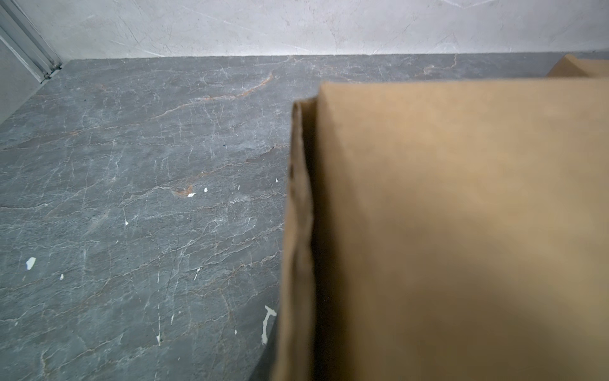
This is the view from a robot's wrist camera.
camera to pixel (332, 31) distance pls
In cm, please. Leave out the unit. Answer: 38.5
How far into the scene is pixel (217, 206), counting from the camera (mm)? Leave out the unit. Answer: 208
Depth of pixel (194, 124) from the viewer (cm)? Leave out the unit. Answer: 27.3
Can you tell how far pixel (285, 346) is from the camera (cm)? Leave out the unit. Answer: 6.5
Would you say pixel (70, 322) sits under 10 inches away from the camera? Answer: Yes.
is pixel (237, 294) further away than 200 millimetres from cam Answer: No.
